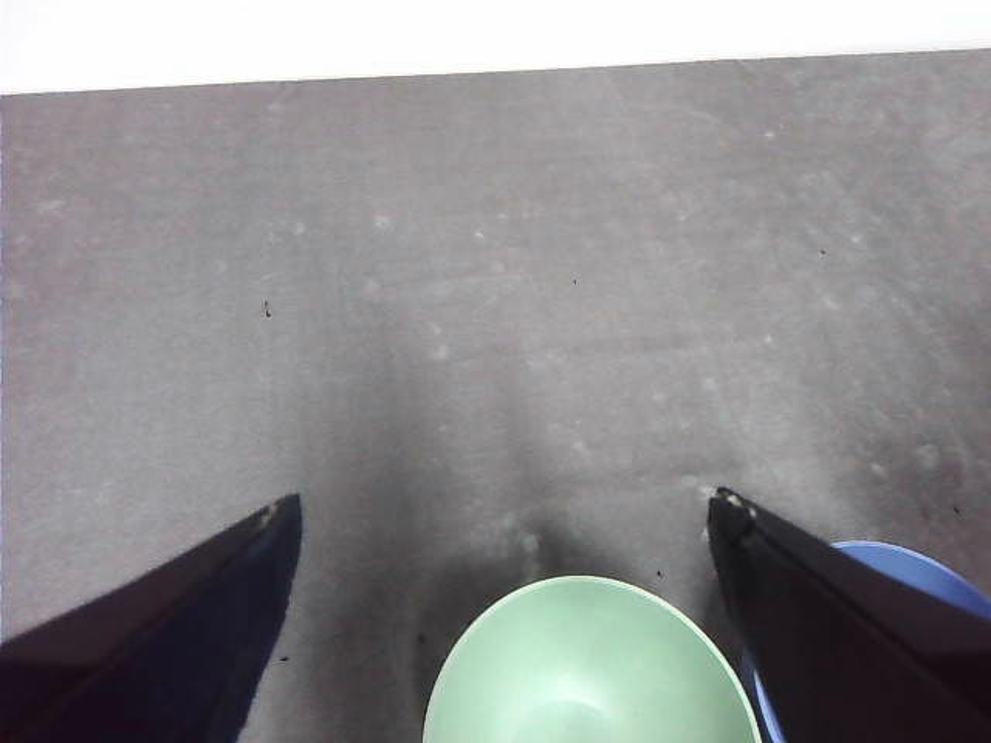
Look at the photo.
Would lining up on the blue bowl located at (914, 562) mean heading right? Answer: yes
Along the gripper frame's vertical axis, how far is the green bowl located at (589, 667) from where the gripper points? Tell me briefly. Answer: Jog 20.6cm down.
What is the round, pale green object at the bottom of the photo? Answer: A bowl
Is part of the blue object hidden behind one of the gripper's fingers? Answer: Yes
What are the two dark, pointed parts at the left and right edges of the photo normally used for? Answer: Gripping and picking up objects
